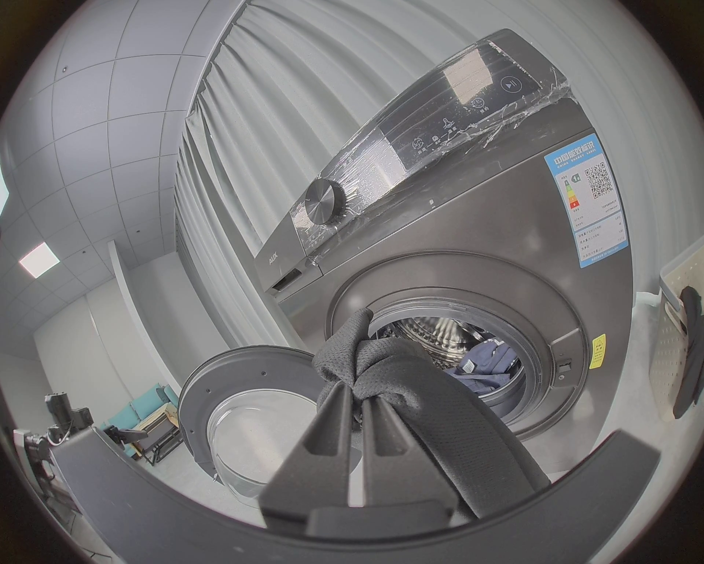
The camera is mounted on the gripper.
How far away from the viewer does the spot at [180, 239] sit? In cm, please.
About 258.0 centimeters from the camera.

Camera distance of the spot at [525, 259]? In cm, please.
It's 14.8 centimeters away.

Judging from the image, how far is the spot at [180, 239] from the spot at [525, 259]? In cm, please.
Looks like 405.5 centimeters.

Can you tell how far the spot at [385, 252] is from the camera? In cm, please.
Its depth is about 23.4 centimeters.

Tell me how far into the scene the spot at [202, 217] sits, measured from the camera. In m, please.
Estimated at 1.476 meters.

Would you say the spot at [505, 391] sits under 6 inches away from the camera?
No.

